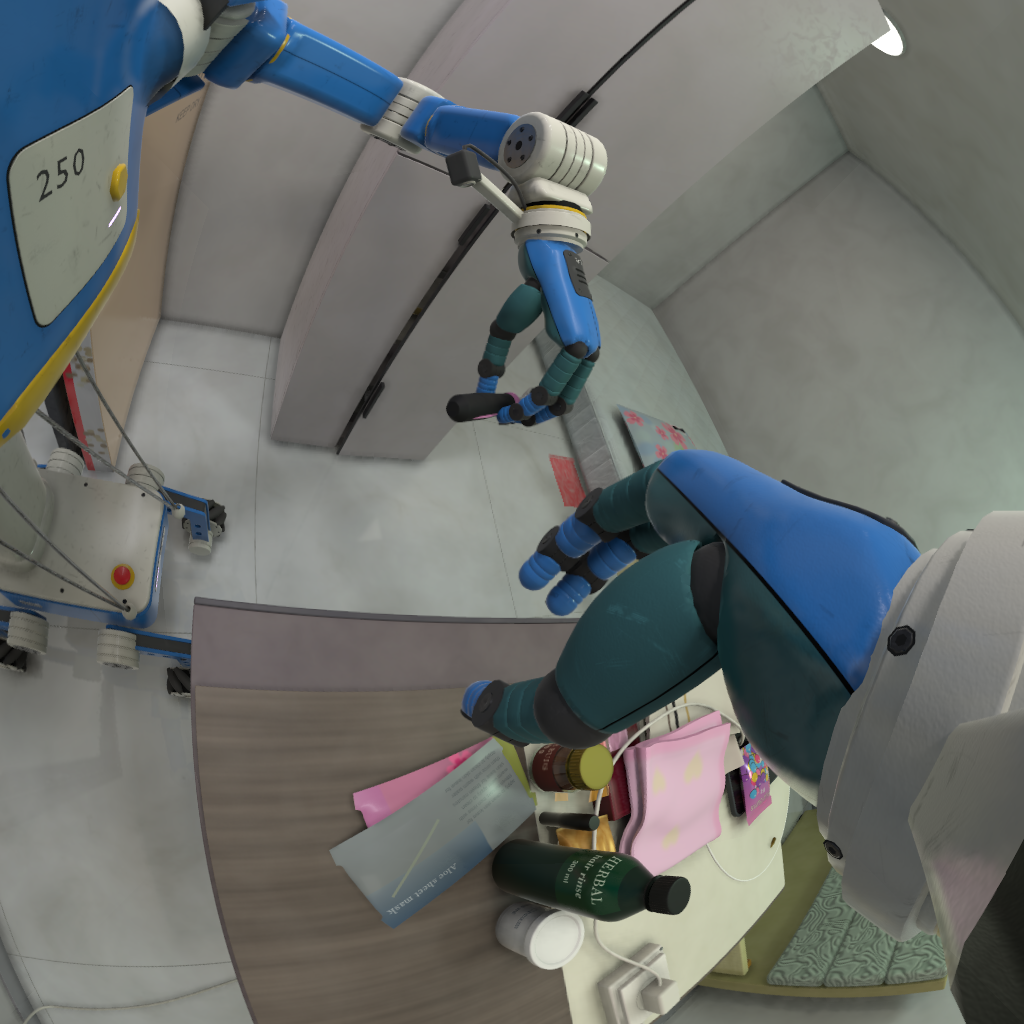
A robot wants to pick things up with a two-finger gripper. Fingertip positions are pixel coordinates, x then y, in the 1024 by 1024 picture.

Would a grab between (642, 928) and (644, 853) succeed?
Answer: Yes

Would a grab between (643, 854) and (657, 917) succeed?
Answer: Yes

